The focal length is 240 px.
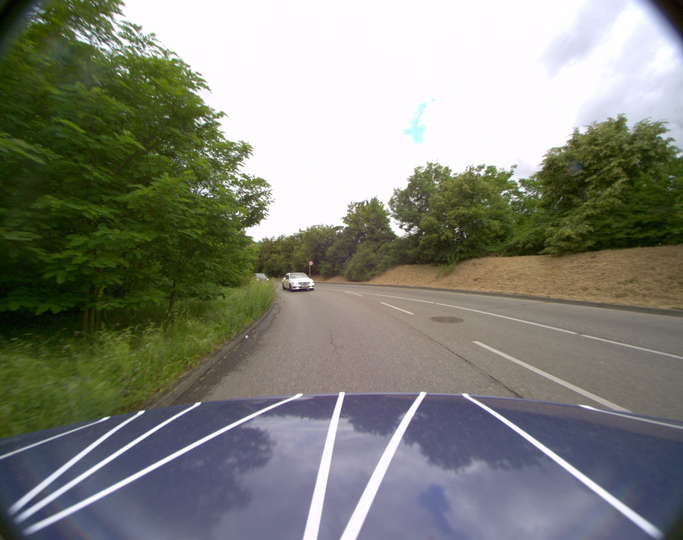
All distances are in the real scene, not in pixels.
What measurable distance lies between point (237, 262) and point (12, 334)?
9618mm

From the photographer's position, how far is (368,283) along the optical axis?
69.2 ft

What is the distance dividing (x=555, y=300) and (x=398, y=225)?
1581 cm

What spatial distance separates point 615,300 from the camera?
8.26 meters

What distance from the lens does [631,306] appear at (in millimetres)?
7223

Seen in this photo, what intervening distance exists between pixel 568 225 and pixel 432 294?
7.49 meters

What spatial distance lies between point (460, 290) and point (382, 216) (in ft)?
58.1

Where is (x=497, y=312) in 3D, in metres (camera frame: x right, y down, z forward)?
(5.09, 1.31, 7.88)

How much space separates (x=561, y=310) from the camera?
306 inches

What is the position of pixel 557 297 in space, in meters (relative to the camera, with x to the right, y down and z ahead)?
(8.33, 0.98, 9.33)

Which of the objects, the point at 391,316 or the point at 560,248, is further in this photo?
the point at 560,248

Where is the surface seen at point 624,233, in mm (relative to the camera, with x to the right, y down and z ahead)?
(12149, -1699, 10340)

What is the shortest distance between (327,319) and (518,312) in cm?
618

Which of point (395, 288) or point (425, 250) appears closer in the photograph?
point (395, 288)

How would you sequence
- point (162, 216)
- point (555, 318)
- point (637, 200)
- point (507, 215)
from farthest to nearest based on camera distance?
1. point (507, 215)
2. point (637, 200)
3. point (555, 318)
4. point (162, 216)

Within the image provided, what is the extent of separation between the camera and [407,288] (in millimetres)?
16467

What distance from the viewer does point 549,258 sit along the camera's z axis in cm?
1252

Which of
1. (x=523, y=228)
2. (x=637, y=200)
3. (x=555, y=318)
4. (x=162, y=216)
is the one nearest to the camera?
(x=162, y=216)

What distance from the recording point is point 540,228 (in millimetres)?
14102

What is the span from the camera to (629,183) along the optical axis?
12.1 meters

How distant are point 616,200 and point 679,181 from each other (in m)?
2.61

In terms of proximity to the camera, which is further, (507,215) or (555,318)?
(507,215)

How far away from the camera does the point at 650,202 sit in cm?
961
